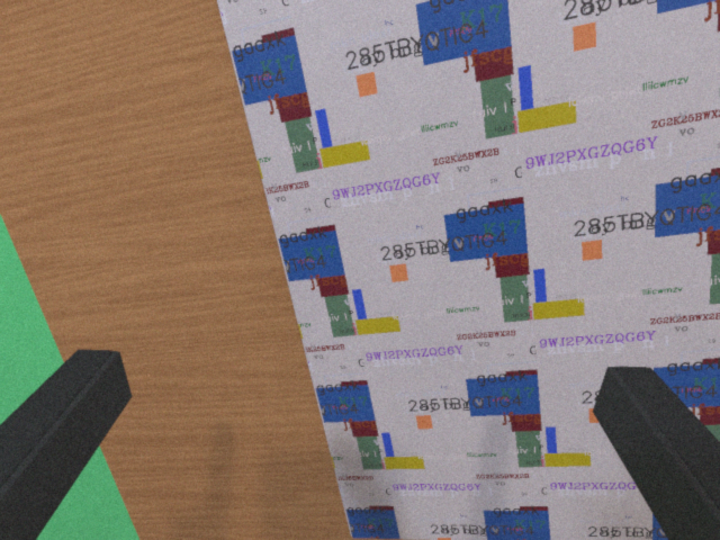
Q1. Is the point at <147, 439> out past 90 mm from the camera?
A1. yes

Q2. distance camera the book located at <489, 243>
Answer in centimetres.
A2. 13.5

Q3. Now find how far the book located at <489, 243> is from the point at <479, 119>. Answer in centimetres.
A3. 3.5

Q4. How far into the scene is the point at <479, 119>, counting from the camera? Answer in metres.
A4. 0.124

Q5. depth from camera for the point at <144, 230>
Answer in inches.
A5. 6.9

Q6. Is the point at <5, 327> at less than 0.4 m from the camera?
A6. yes

